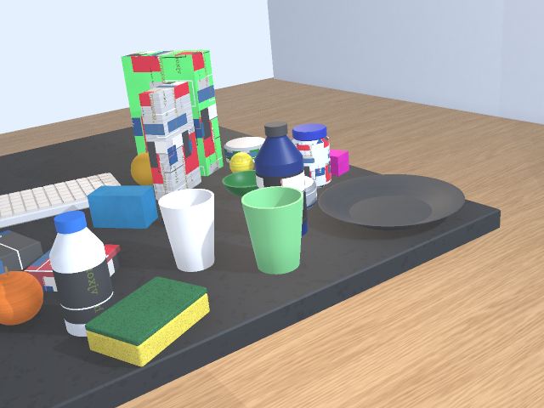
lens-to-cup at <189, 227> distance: 733 mm
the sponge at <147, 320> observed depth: 604 mm
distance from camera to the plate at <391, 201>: 913 mm
